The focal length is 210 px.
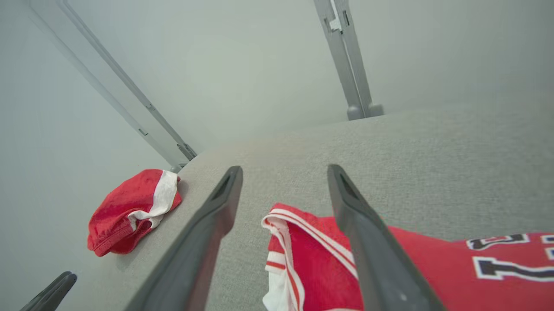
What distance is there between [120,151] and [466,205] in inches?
40.77

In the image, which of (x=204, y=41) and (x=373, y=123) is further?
(x=204, y=41)

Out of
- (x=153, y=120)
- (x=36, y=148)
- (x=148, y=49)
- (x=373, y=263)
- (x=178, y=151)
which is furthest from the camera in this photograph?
(x=178, y=151)

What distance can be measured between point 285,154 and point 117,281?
1.196 ft

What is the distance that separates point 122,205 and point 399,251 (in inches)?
18.21

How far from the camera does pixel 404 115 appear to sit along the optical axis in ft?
1.083

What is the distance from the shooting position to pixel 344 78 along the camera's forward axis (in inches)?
24.76

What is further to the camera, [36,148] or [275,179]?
[36,148]

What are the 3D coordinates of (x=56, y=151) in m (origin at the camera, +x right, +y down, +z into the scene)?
(-0.738, -0.010, 0.689)

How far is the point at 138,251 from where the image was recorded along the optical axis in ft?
1.267

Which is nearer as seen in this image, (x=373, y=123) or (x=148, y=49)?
(x=373, y=123)

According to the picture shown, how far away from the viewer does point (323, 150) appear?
0.347m

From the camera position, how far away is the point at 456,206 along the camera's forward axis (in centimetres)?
18.8

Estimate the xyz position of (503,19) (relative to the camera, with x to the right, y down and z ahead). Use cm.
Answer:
(45.7, -27.3, 39.8)

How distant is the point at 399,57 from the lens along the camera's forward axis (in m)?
0.530

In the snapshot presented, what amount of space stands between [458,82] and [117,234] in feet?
2.630

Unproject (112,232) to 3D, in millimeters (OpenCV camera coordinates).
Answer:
(-280, 134, 357)

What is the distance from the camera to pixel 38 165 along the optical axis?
65.2 cm

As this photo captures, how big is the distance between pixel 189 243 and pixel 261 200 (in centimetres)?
25.7

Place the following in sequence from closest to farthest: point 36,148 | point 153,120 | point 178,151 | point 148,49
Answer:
point 36,148
point 148,49
point 153,120
point 178,151

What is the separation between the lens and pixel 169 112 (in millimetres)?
1105

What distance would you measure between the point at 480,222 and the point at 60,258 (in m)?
1.079

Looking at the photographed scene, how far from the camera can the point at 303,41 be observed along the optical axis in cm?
60.0
